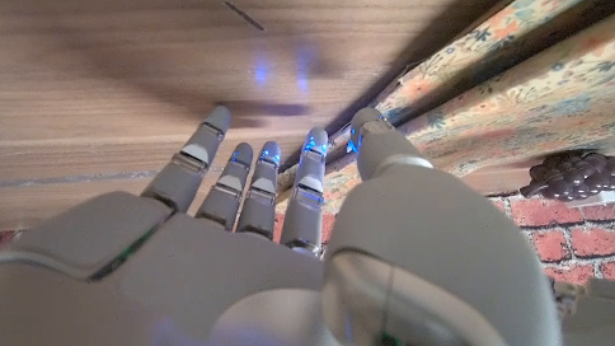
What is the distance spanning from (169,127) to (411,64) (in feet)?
0.532

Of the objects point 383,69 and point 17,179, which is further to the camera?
point 17,179

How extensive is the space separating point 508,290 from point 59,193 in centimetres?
40.1

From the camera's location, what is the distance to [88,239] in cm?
5.8

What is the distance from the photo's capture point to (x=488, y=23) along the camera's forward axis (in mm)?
121

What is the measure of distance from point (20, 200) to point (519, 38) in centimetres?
46.2

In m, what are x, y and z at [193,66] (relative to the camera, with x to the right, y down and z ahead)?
(-0.059, -0.051, 0.140)

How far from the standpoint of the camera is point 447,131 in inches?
7.34

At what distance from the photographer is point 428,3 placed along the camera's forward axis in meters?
0.128

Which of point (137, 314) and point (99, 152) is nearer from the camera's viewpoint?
point (137, 314)

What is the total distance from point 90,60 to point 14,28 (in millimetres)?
27

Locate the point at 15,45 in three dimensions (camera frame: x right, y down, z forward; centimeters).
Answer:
(-12.5, -5.1, 10.9)

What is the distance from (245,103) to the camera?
179 mm

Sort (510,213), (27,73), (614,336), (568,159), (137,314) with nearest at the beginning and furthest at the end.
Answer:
1. (137,314)
2. (27,73)
3. (614,336)
4. (568,159)
5. (510,213)

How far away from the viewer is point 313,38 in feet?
0.444

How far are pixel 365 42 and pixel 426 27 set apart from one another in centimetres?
2.9

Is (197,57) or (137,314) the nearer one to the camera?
(137,314)

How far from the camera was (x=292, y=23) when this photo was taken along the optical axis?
0.410ft

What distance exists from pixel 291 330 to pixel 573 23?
0.519 feet

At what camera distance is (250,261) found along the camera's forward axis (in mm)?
66

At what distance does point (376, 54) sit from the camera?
154 mm

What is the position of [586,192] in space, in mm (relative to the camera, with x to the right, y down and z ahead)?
(348, 22, 393)

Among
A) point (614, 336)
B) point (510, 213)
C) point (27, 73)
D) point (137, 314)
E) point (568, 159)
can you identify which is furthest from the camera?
point (510, 213)
